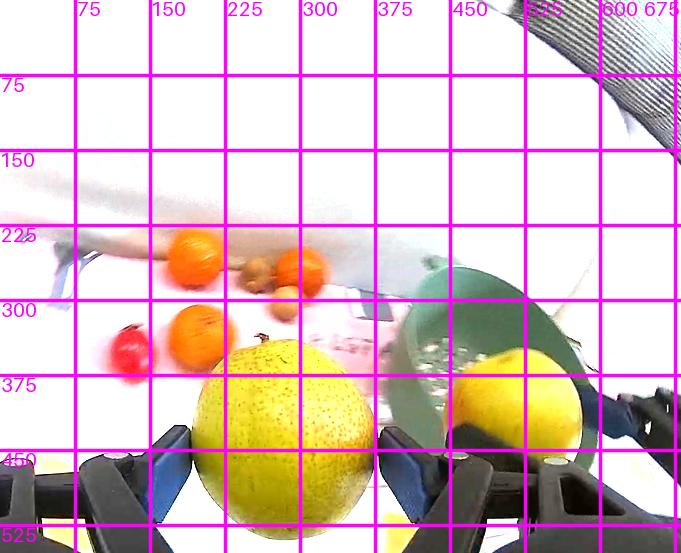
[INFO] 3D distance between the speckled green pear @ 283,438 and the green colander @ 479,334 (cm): 32
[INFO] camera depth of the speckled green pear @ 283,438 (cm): 11
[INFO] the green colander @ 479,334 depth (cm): 40
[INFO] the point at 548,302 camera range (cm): 51
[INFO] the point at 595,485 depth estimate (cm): 8
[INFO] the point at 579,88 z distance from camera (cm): 41
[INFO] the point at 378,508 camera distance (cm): 27
